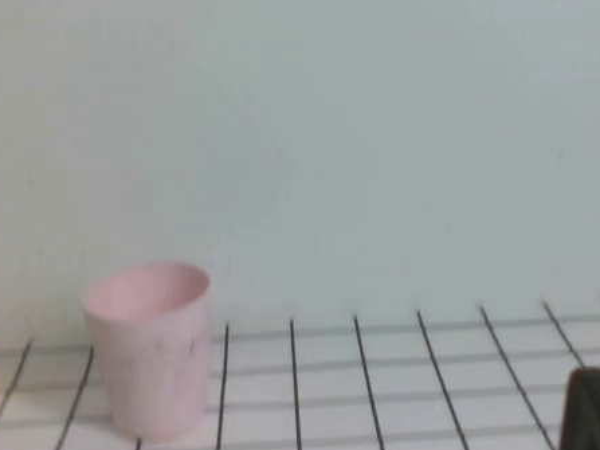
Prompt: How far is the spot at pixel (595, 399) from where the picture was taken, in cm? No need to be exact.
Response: 10

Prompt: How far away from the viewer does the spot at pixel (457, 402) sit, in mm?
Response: 512

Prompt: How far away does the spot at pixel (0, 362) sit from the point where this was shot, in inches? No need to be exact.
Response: 23

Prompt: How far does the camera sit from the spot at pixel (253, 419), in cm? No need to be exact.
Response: 51

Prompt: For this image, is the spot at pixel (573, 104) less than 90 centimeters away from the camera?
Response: yep

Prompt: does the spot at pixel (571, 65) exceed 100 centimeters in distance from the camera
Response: nope

